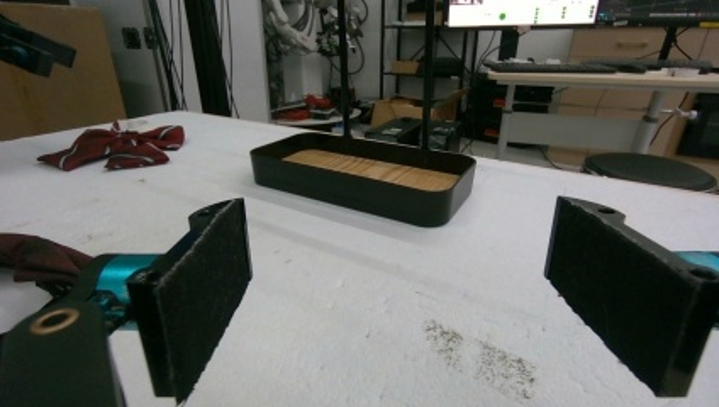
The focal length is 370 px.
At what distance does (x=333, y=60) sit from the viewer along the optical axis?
3203mm

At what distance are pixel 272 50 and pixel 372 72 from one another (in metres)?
0.976

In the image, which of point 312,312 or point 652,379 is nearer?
point 652,379

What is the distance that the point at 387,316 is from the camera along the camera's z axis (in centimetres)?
19.4

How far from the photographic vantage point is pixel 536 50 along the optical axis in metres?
2.690

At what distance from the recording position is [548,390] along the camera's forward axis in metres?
0.152

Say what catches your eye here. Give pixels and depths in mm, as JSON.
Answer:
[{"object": "striped bow", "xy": [114, 146], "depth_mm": 433}, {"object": "maroon bow", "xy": [36, 255], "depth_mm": 179}, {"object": "black tray", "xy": [355, 199], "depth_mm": 301}]

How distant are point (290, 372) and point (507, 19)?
172.2 cm

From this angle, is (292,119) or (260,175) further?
(292,119)

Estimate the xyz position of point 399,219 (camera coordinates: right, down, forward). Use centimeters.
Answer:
(3.2, 1.2, 28.7)

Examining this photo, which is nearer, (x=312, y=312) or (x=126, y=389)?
(x=126, y=389)

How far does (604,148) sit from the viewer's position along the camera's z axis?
167.3 centimetres

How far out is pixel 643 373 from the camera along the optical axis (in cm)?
6.9

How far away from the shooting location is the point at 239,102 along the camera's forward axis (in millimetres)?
2402

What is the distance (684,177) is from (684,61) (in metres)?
0.695

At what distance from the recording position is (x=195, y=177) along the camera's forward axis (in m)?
0.376

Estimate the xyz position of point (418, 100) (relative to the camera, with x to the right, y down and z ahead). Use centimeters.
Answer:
(43.1, -74.9, 266.7)

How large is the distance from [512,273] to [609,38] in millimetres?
2345
